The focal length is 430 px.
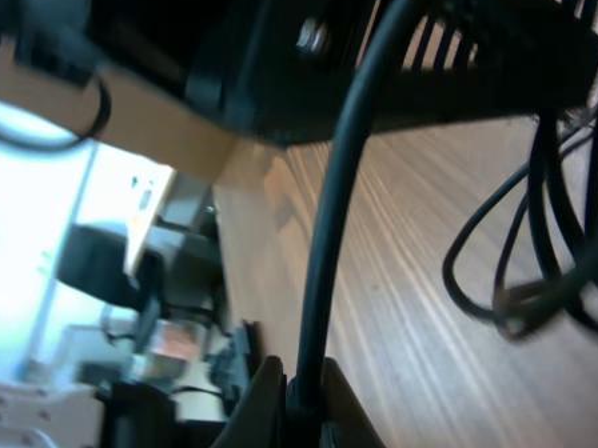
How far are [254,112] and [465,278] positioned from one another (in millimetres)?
217

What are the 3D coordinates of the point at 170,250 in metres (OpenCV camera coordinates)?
(-0.759, 0.153, 2.562)

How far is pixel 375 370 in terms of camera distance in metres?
0.314

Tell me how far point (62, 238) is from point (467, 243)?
2.753 metres

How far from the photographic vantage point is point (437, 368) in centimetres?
26.6

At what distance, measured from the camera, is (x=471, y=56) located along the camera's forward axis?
96 mm

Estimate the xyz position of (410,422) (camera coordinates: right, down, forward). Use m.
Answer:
(0.071, 0.126, 0.274)

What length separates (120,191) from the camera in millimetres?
2534

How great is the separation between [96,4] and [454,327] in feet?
0.828

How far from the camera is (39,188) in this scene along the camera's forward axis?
2.455m

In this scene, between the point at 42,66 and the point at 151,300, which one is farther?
the point at 151,300

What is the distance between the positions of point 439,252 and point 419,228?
0.029 m

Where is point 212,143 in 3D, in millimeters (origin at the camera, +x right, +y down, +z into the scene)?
(-156, -147, 786)

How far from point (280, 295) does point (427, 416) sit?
0.766 ft

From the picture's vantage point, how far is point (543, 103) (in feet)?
0.310

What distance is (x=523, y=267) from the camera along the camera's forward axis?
0.234 meters

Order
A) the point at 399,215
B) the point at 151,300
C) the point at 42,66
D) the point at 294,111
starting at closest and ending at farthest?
1. the point at 294,111
2. the point at 42,66
3. the point at 399,215
4. the point at 151,300

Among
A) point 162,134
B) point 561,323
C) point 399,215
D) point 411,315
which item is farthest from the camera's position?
point 162,134

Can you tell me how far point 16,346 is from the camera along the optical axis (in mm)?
2694

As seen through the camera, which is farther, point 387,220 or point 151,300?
point 151,300

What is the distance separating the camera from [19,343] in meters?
2.696

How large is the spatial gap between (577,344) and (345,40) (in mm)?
188
